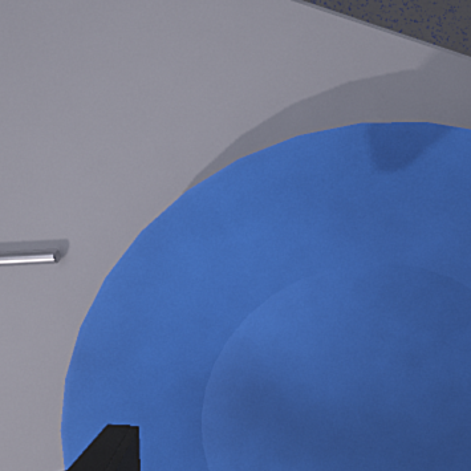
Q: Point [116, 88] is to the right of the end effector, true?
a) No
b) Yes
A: a)
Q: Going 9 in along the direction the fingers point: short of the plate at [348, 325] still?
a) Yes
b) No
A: b)
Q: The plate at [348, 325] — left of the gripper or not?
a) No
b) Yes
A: a)
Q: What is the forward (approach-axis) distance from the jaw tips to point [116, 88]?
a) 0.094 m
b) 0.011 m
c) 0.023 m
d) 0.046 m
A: a)
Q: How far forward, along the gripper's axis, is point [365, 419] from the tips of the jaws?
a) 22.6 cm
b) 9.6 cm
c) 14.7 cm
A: b)
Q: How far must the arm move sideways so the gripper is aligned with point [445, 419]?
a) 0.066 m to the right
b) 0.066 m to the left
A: a)
